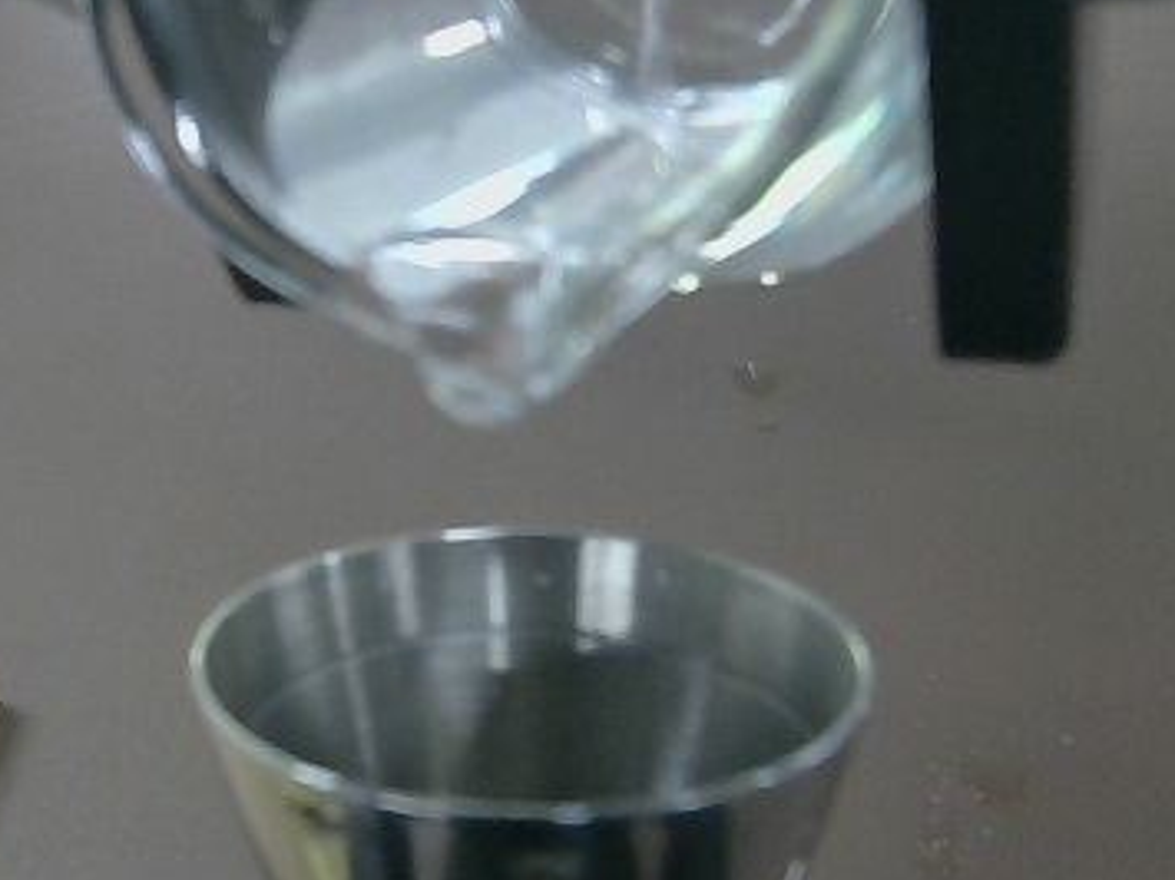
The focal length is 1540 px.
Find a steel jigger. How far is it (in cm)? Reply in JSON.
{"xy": [537, 775], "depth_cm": 12.5}
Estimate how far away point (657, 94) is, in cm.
10.5
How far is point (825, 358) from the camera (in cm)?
42.8
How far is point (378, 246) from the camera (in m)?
0.11
